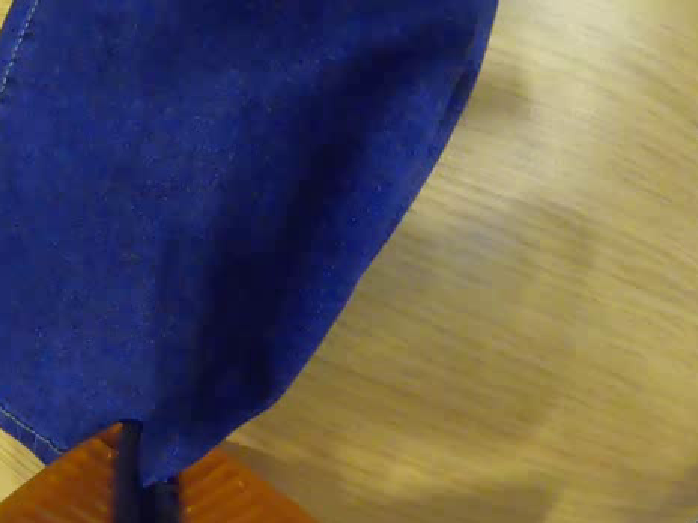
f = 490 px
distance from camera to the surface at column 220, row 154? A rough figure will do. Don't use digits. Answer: One hundred twenty-four millimetres.
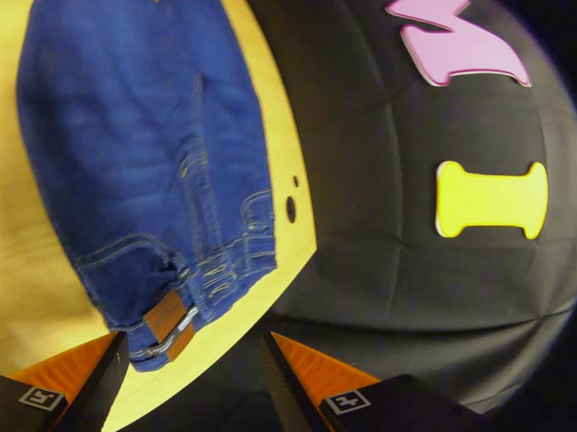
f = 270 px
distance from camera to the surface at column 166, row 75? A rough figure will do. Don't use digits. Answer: Two hundred twenty-two millimetres.
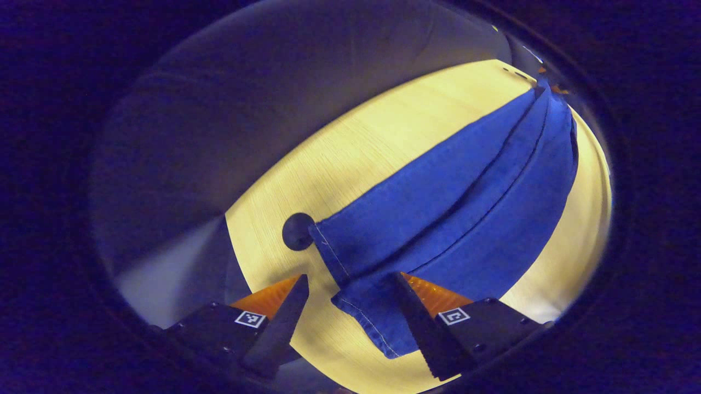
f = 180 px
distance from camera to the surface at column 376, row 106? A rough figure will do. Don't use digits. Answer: Two hundred six millimetres.
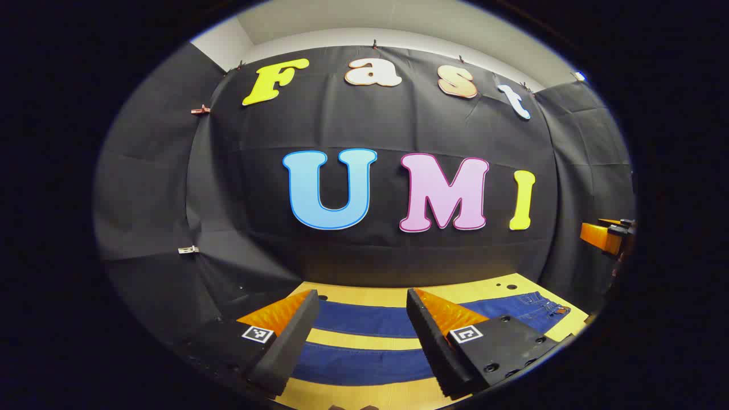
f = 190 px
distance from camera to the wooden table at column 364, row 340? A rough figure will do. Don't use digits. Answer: Four hundred seven millimetres.
